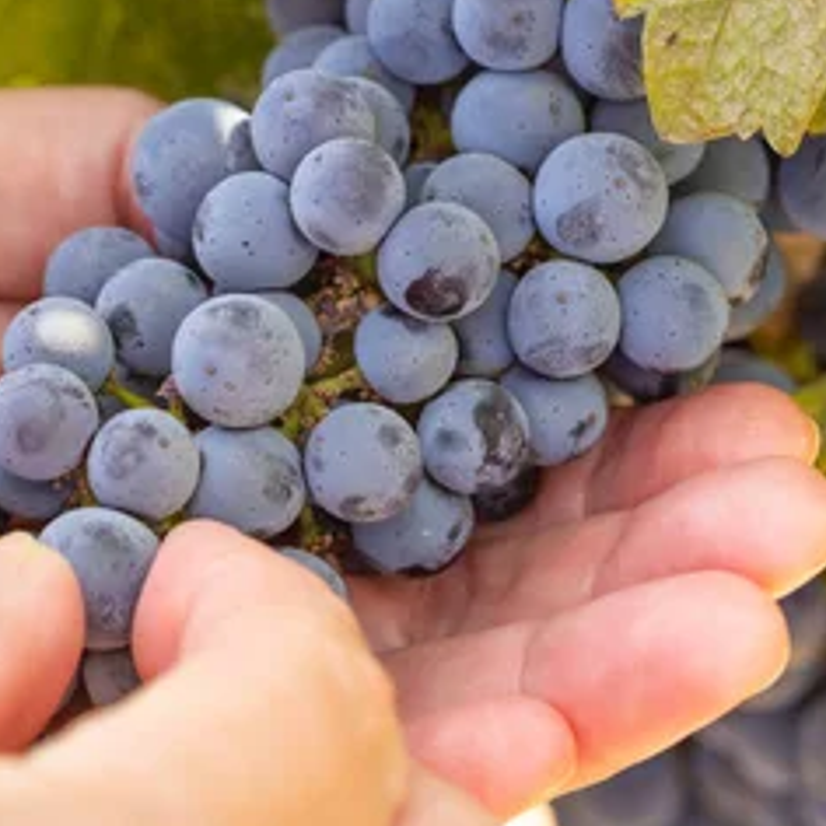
### Whats the length of the grape at pixel 180,162
Answer in cm.
1.4 cm.

### what depth is the grape at pixel 180,162 at
Answer in cm.
28.2 cm.

